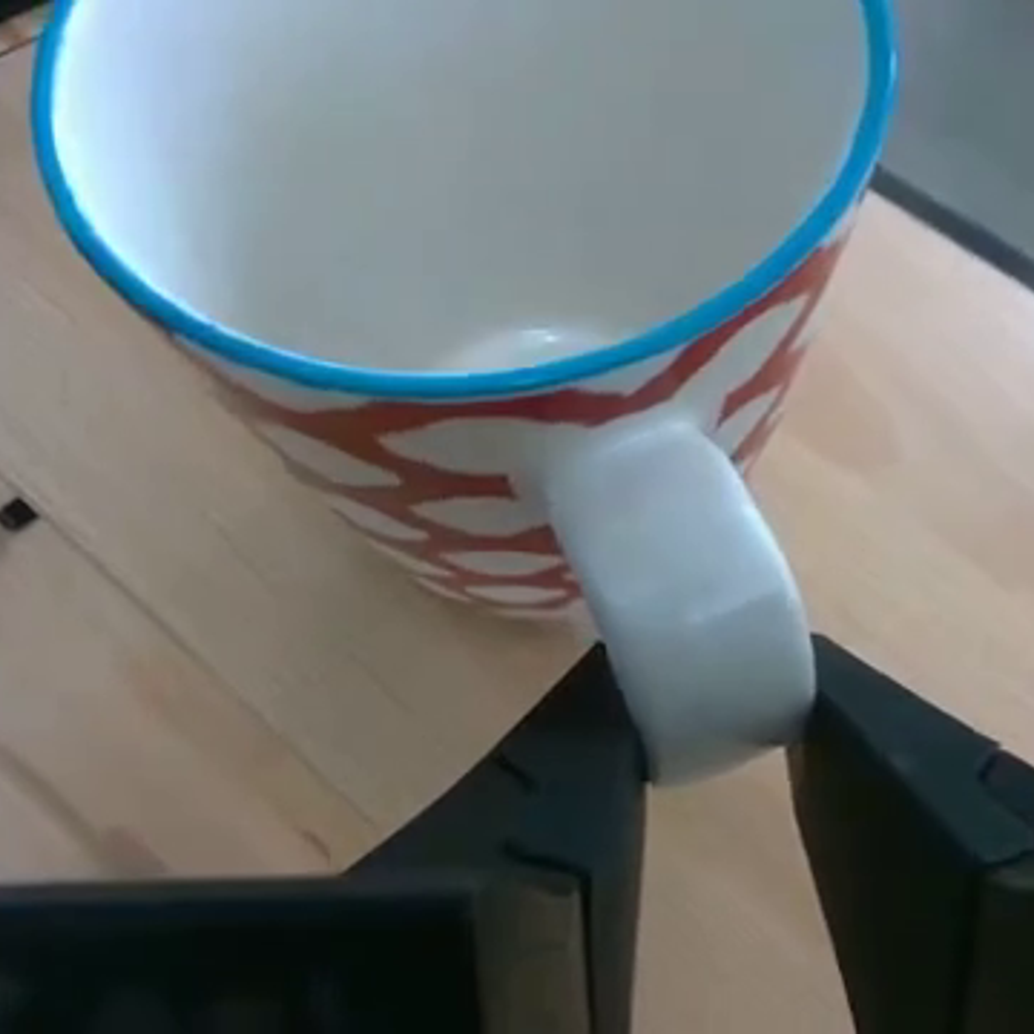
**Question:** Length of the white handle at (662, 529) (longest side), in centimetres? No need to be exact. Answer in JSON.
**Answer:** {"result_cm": 3}

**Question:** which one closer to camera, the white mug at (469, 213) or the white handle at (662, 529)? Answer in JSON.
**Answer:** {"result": "white handle"}

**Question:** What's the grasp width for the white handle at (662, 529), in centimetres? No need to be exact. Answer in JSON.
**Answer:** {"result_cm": 2}

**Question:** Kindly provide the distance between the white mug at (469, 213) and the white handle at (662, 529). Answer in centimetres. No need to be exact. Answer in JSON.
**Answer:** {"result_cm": 8}

